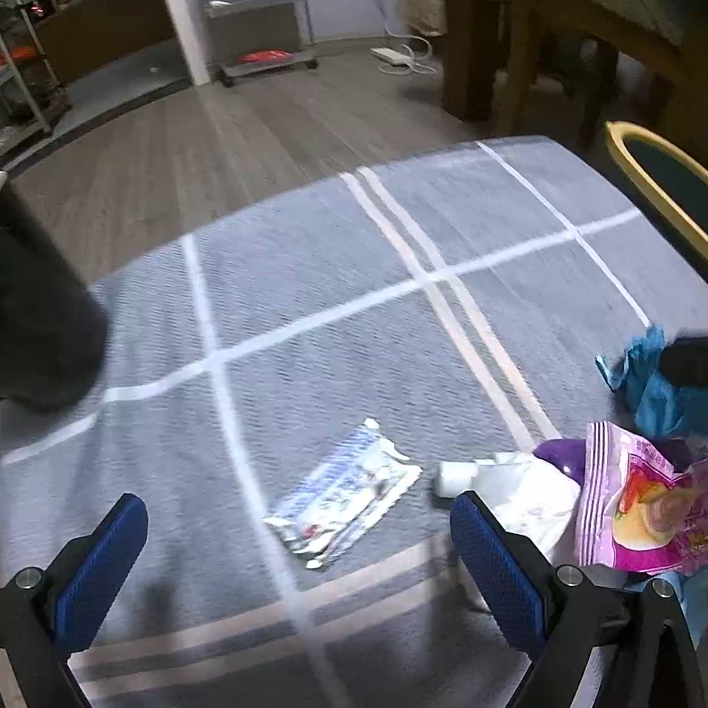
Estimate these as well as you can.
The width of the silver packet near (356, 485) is 32 mm.
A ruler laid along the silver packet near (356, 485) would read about 58 mm.
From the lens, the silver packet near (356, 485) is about 144 mm away.
